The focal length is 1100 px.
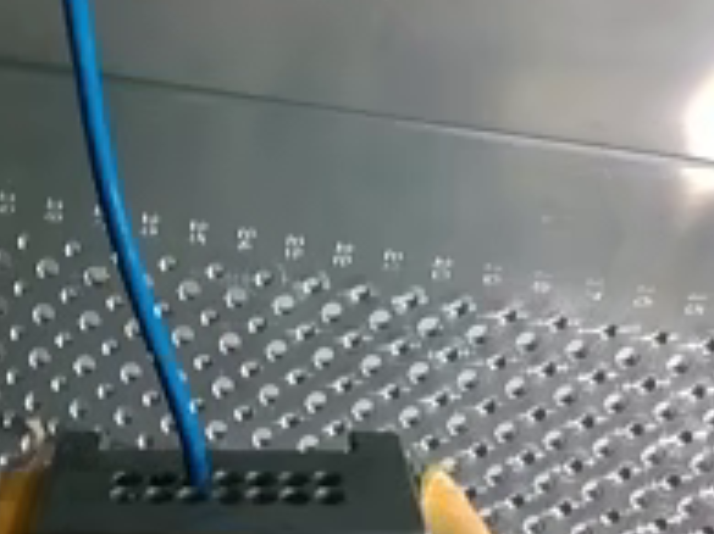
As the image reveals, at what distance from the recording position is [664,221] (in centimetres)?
45.3

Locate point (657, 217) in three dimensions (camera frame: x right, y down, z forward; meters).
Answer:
(0.115, -0.018, 0.453)

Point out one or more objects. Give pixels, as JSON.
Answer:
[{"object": "cable", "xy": [115, 217]}]

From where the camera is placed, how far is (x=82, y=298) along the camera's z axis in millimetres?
450

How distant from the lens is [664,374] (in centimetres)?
46.7

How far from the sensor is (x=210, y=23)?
430mm

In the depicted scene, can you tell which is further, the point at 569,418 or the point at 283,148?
the point at 569,418

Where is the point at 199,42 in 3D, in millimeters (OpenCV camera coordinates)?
(-61, -87, 431)

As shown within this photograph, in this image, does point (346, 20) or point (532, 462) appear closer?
point (346, 20)

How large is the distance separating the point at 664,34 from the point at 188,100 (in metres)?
0.180

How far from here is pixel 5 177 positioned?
438 millimetres

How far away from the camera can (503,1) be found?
1.420ft

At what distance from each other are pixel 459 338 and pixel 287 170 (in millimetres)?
99

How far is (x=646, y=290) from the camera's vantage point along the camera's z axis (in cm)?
45.9

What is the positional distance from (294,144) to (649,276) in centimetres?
15.0

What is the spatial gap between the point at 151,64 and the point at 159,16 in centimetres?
1.8

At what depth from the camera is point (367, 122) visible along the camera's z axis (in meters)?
0.440
